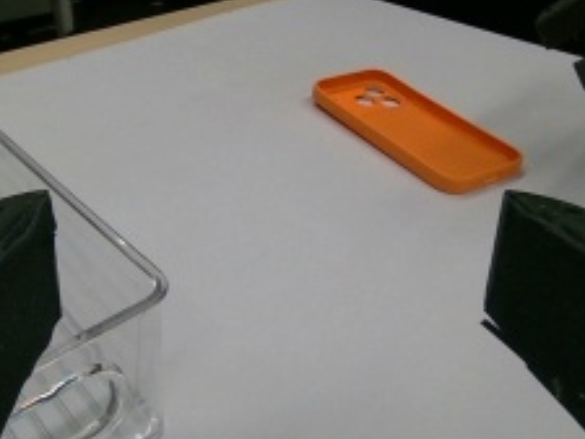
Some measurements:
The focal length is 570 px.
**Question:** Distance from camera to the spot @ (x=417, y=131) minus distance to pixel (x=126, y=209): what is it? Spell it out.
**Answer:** eleven centimetres

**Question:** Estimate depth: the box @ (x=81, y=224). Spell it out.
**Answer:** nineteen centimetres

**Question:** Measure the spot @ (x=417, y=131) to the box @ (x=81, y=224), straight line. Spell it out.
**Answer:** twenty-nine centimetres

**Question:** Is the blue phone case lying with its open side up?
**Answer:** It's open side up, but orange.

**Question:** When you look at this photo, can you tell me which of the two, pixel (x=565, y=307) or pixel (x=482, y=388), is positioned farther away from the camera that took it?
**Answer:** pixel (x=482, y=388)

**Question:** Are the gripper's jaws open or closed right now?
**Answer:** Open

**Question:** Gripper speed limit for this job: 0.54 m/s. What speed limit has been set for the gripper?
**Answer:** The gripper's speed limit is set to 0.54 m/s.

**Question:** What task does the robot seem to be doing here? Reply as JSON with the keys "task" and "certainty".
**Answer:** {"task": "pick up the phone case and put it in the clear bin", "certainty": "likely"}

